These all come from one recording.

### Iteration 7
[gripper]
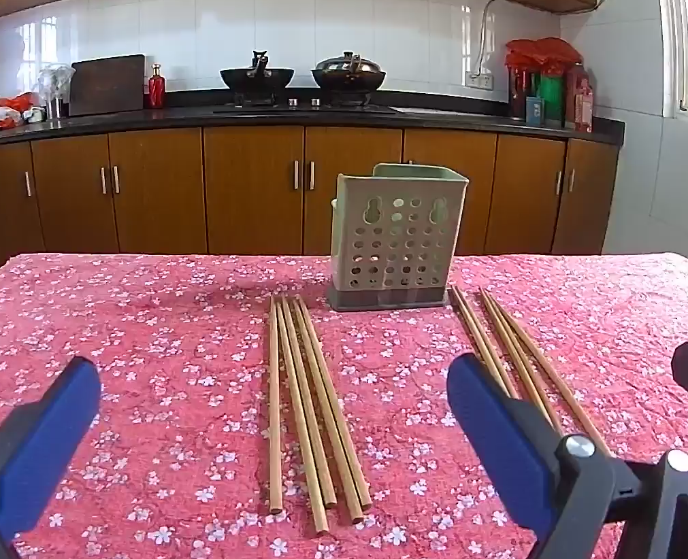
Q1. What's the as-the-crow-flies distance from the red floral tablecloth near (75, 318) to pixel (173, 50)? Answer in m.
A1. The distance is about 1.81 m.

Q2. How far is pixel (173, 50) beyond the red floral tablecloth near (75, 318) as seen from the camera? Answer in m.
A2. Close to 1.31 m.

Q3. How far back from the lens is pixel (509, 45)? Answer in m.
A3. Maybe 1.83 m.


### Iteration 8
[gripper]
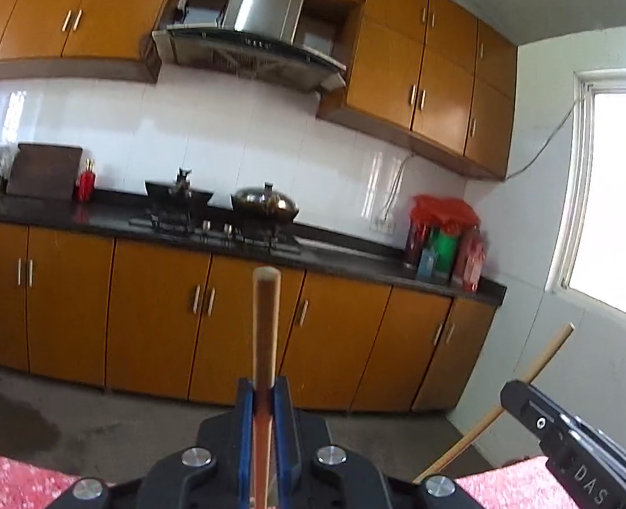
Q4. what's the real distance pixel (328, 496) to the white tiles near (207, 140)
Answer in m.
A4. ~1.80 m

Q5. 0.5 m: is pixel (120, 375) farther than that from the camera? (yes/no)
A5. yes

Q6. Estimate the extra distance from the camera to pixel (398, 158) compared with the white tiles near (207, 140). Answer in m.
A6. 0.34 m farther.


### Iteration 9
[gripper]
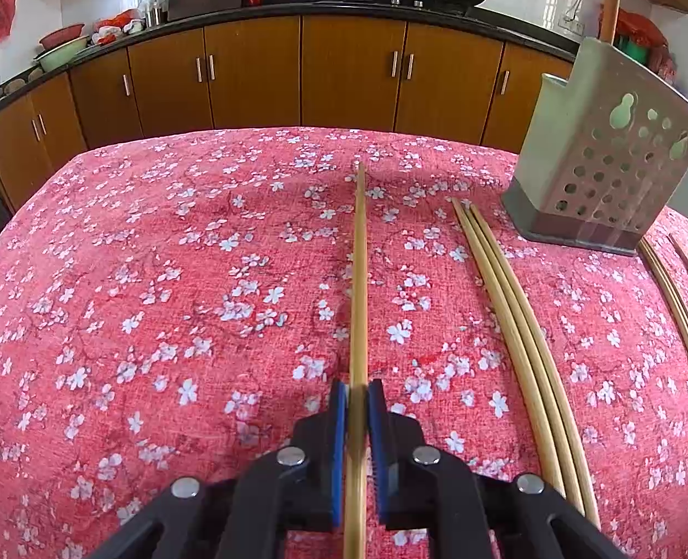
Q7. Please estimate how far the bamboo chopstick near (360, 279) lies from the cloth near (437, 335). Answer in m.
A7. approx 0.04 m

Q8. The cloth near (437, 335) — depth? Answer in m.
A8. Around 0.14 m.

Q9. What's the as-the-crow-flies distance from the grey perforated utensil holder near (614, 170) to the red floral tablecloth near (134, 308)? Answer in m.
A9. They're about 0.28 m apart.

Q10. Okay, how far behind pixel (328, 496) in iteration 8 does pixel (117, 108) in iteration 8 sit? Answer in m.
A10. About 1.43 m.

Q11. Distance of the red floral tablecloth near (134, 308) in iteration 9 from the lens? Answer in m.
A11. Close to 0.14 m.


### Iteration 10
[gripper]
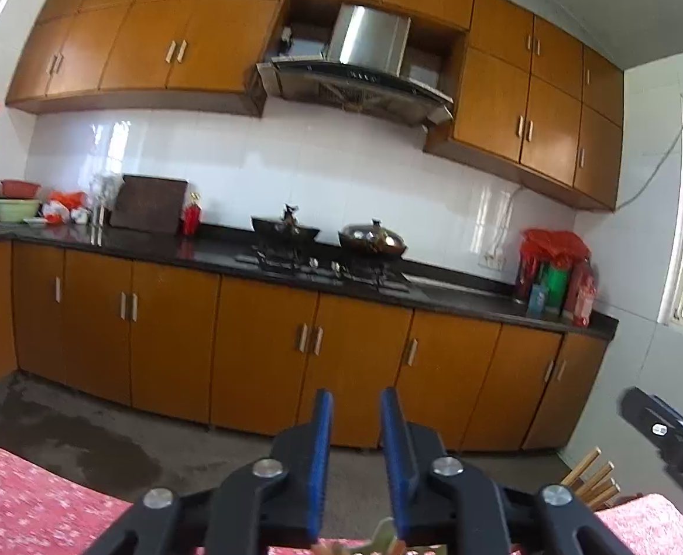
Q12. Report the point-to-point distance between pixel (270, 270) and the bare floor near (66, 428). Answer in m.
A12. Close to 1.12 m.


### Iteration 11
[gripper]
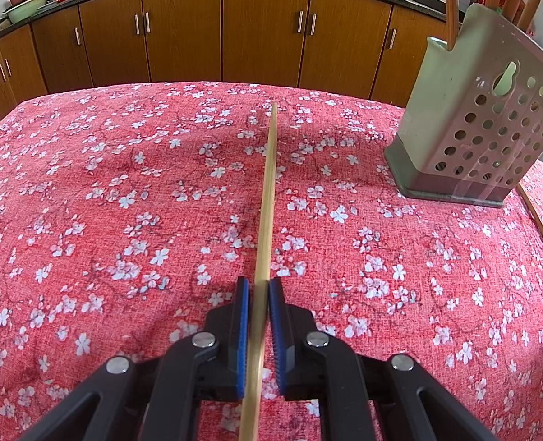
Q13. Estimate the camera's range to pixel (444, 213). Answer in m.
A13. About 0.17 m from the camera.


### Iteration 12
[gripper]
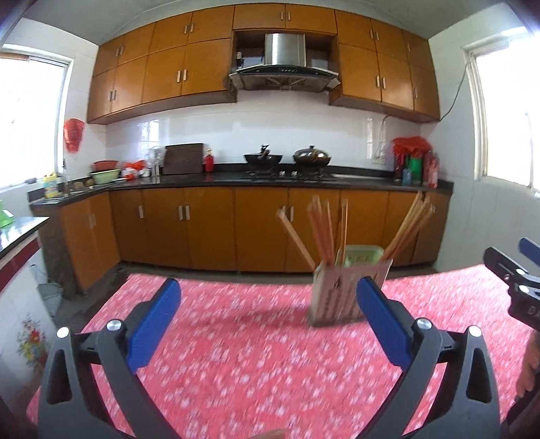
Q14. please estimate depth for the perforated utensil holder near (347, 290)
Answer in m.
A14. Depth: 0.33 m.

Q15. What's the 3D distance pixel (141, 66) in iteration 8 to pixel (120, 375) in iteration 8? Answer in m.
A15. Close to 1.34 m.

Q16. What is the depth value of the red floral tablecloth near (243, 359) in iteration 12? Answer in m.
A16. That's 0.28 m.

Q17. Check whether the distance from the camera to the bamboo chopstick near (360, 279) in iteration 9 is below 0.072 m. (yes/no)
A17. no

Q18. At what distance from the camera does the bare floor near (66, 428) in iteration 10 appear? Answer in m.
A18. Somewhere near 1.08 m.

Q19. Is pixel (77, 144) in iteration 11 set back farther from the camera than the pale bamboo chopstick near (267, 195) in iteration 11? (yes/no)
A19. yes

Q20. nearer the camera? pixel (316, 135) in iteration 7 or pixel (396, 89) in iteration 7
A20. Pixel (316, 135) in iteration 7 is closer.

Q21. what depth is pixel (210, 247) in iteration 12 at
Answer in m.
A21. 1.54 m.

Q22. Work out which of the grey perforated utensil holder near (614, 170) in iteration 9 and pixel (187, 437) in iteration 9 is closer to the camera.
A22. Pixel (187, 437) in iteration 9 is nearer the lens.

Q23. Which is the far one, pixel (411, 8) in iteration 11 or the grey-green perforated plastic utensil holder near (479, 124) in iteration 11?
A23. Pixel (411, 8) in iteration 11, by depth.

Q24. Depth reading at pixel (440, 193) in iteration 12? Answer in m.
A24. I'd say 1.39 m.

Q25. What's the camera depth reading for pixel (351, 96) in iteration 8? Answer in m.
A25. 1.49 m from the camera.

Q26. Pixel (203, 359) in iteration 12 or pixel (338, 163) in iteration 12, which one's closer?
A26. pixel (203, 359) in iteration 12

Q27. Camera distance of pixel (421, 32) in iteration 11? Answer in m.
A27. Depth: 0.91 m.

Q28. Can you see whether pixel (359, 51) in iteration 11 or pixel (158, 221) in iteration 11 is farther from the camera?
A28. Pixel (359, 51) in iteration 11, I'd say.

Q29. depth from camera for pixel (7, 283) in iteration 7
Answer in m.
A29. Pixel (7, 283) in iteration 7 sits about 0.39 m away.

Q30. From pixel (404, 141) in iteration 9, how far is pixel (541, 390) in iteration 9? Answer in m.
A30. Best guess: 0.24 m.

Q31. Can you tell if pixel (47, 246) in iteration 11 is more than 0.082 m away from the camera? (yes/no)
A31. yes

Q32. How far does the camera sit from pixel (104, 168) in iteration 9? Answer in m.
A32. 0.25 m, roughly.

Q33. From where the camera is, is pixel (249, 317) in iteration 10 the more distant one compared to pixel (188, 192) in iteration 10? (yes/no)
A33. no

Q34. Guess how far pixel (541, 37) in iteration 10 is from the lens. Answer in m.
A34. The camera is 1.38 m from pixel (541, 37) in iteration 10.

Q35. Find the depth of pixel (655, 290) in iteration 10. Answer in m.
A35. Estimated at 1.23 m.

